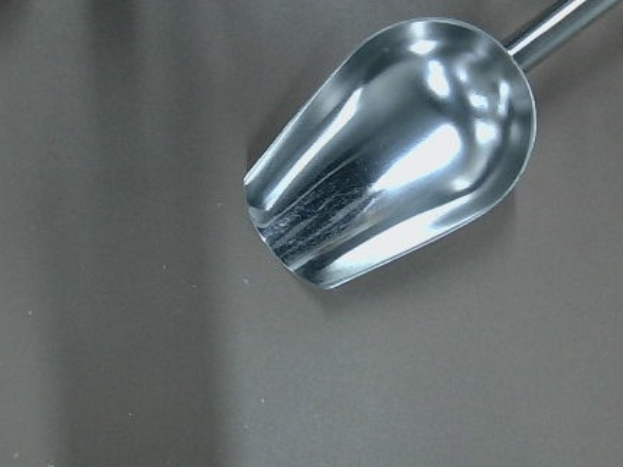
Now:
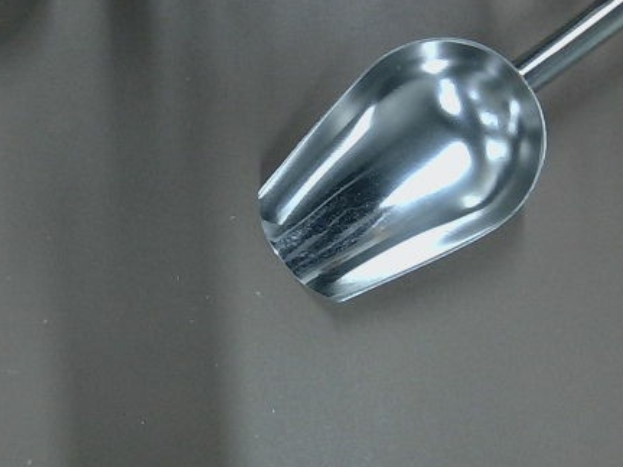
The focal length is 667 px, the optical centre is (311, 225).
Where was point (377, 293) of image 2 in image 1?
[366, 279]
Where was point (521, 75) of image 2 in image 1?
[510, 55]
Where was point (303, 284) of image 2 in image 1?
[291, 271]
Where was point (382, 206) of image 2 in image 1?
[371, 191]
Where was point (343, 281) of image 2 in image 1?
[332, 268]
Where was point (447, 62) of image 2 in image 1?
[435, 43]
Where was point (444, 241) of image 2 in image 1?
[434, 226]
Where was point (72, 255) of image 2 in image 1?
[57, 245]
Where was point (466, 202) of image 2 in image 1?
[456, 186]
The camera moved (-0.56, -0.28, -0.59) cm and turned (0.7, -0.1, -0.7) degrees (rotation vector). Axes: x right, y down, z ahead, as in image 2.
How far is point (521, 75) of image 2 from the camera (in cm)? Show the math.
Same point in image 1: (510, 55)
Lens distortion: small
With the camera's turn undone = (510, 55) rotated by (-0.7, 0.1, 0.7) degrees = (513, 66)
Parallax in y = 66 - 75 = -9 px, too small to triangulate
Depth by eye ≈ 30.2 cm
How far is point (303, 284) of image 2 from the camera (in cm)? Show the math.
Same point in image 1: (291, 271)
Lens distortion: small
With the camera's turn undone = (291, 271) rotated by (-0.7, 0.1, 0.7) degrees = (292, 279)
Parallax in x = 292 - 303 = -11 px
Pixels from centre = 292 - 311 = -19 px
Depth = (focal length × move right - pixels from centre × move ahead) / parallax = (667 × (-0.56) - (-19) × (-0.59)) / (-11) = (-373.52 - 11.21) / (-11) = -384.73 / (-11) = 35.0 cm
